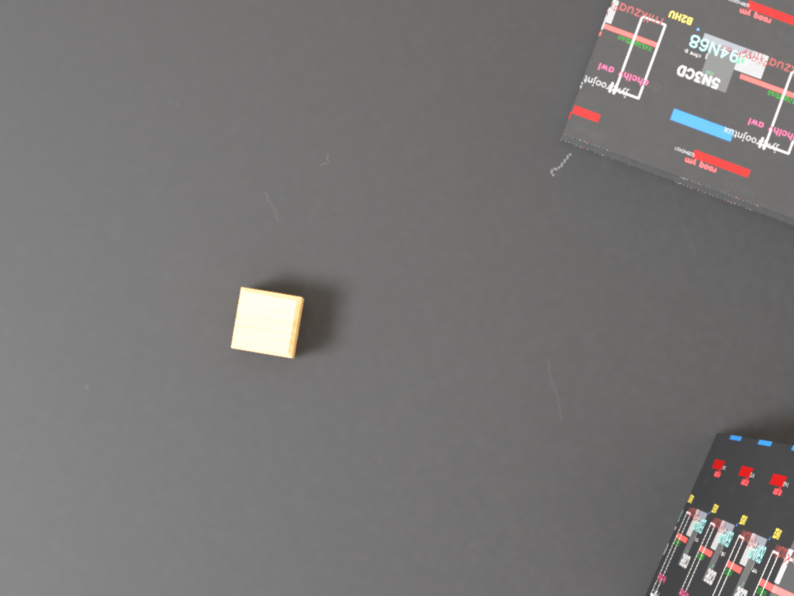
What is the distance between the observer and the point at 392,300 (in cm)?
80.1

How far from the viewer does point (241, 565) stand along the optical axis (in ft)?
2.619

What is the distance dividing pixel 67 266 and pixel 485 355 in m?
0.144

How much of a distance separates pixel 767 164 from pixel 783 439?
93mm

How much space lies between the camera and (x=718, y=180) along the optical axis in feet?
2.573

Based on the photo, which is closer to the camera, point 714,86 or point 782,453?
point 782,453

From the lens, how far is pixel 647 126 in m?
0.785

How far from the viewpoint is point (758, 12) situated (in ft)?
2.580

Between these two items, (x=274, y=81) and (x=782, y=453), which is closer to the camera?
(x=782, y=453)

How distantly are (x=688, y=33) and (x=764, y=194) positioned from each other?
0.193 feet

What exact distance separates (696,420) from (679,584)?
0.082 meters

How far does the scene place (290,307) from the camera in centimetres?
78.1

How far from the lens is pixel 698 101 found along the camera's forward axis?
78.5 cm

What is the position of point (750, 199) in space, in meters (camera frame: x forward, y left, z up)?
(0.784, -0.116, 0.032)

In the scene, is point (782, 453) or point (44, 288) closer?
point (782, 453)

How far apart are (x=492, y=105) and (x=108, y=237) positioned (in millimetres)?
137

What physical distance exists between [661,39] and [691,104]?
2.4cm

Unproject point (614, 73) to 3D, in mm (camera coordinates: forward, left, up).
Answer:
(786, -72, 74)

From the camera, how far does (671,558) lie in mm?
776

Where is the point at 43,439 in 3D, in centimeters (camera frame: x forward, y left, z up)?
(80.0, 11.9, -4.8)

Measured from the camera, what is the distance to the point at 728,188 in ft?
2.573
